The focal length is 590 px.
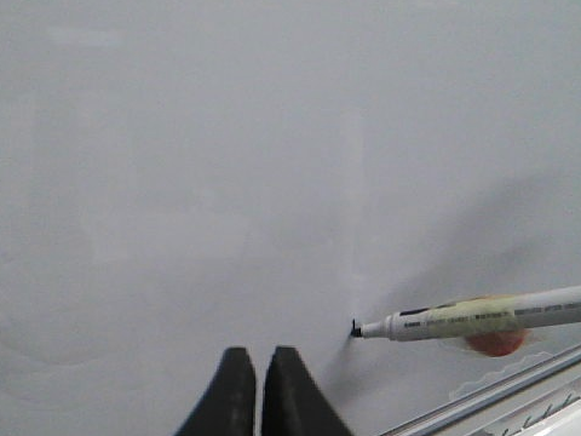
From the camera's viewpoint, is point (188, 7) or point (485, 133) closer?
point (188, 7)

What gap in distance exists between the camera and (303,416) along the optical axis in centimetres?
8.6

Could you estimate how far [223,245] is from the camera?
0.733 ft

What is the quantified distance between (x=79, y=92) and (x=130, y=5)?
28 mm

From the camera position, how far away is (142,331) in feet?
0.72

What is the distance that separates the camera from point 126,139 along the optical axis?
18.0 centimetres

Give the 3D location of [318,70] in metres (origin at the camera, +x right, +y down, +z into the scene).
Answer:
(0.010, -0.051, 0.210)

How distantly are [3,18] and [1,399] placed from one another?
12.6 cm

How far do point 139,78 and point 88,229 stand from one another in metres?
0.05

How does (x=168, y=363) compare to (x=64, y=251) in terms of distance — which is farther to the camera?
(x=168, y=363)

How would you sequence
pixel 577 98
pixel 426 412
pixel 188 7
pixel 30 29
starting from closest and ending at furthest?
1. pixel 30 29
2. pixel 188 7
3. pixel 577 98
4. pixel 426 412

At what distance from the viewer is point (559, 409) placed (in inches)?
27.41

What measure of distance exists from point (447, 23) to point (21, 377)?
205 millimetres

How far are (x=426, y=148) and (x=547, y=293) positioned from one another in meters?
0.08

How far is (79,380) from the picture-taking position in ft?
0.71

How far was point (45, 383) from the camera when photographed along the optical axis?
0.21 m

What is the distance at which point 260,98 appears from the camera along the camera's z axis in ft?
0.66

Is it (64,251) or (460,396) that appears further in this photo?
(460,396)

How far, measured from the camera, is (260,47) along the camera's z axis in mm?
191

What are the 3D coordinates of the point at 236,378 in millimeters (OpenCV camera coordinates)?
(-9, 26, 96)

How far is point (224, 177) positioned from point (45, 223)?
62 mm

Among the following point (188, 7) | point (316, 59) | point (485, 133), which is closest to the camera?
point (188, 7)

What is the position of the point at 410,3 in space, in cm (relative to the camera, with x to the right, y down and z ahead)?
(4.3, -7.8, 22.0)
